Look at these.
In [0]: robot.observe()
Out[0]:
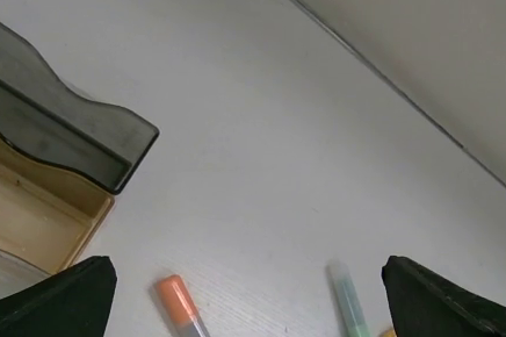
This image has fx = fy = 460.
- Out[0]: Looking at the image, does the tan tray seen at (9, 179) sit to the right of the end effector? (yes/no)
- No
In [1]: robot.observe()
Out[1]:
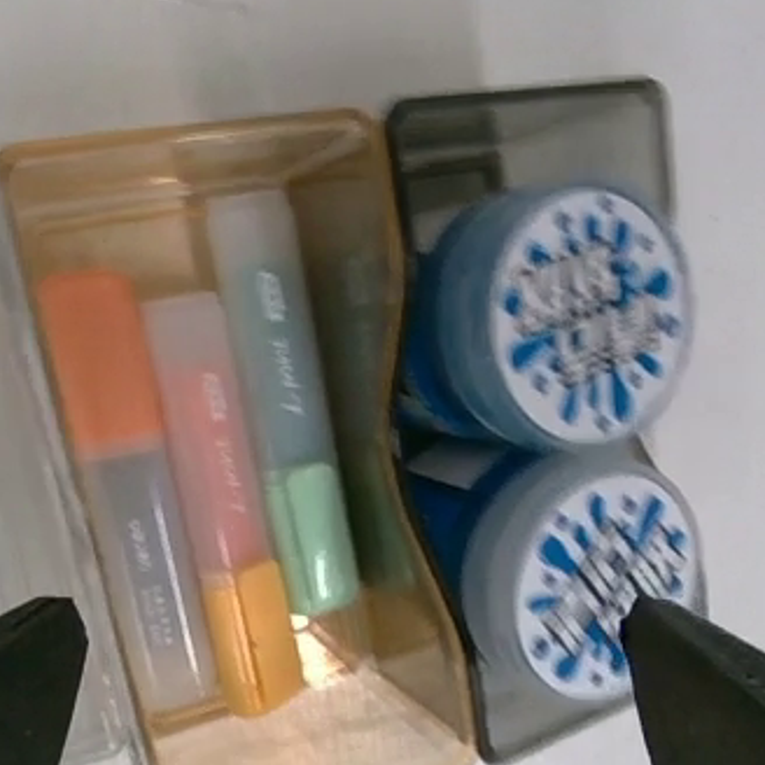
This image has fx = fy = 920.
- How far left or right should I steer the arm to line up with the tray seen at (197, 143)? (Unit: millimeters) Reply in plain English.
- In the left-right direction, the tray seen at (197, 143) is displaced from the claw by 33 mm to the left.
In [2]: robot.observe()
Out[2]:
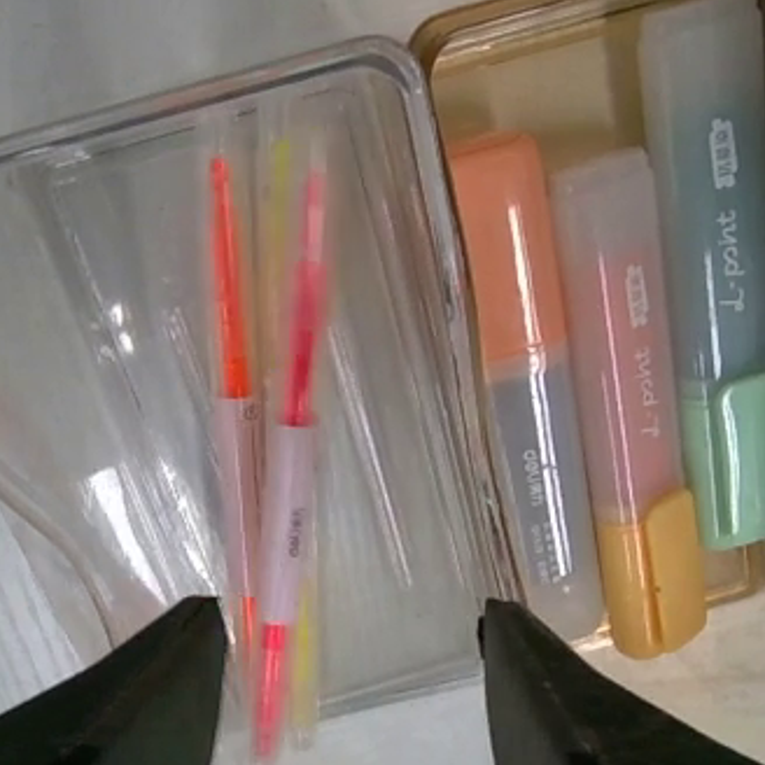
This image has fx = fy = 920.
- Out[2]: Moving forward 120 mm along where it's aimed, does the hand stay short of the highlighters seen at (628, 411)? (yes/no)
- No
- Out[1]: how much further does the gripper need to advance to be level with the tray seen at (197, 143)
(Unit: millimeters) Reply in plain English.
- For the fingertips to be even with the tray seen at (197, 143), the arm must advance 95 mm.
